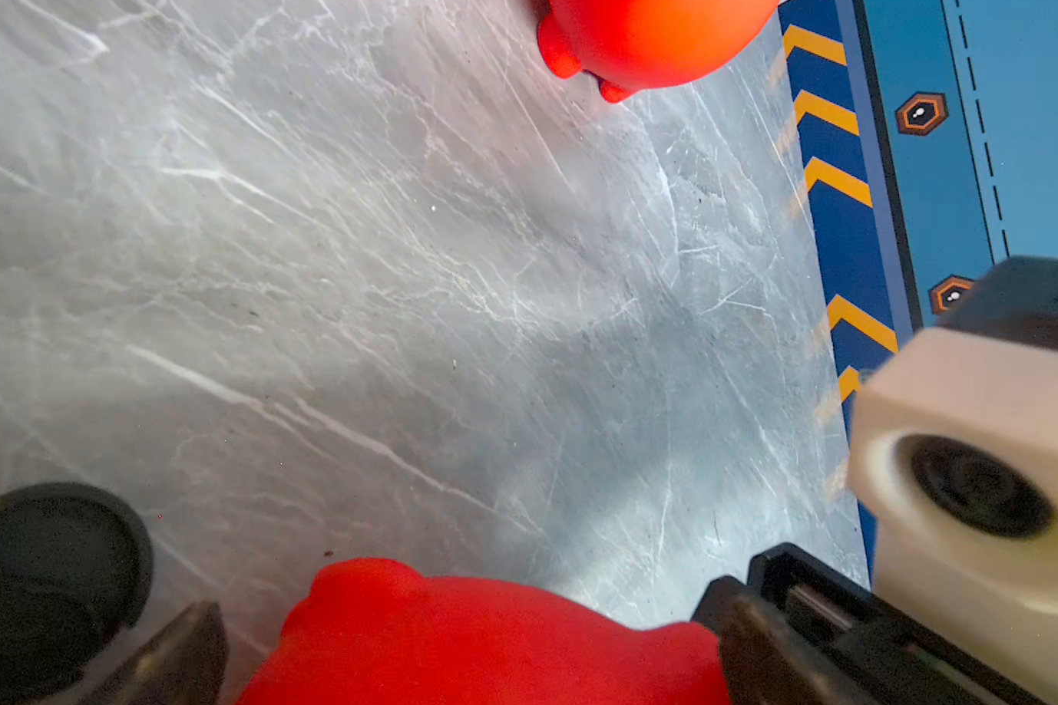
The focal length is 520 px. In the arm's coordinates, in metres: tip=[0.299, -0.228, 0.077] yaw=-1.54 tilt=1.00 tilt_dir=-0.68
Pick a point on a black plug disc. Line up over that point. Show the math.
Black plug disc: at (27, 594)
Spot straight below the gripper: (479, 629)
Error right in the image ≈ -0.059 m
Error up in the image ≈ 0.005 m
Image right, in the arm's axes = (cos(yaw), sin(yaw)) = (cos(-1.54), sin(-1.54)) = (0.031, -1.000)
Image up, in the arm's axes = (-sin(yaw), cos(yaw)) = (1.000, 0.031)
Move = error right × image right + error up × image up = -0.059 × (0.031, -1.000) + 0.005 × (1.000, 0.031) = (0.003, 0.059) m
Goal = tip + move = (0.299, -0.228) + (0.003, 0.059) = (0.302, -0.169) m
Distance to move = √(0.003² + 0.059²) = 0.059 m
Lined up before moving (within 0.02 m)? 0.059 ≥ 0.02, so no
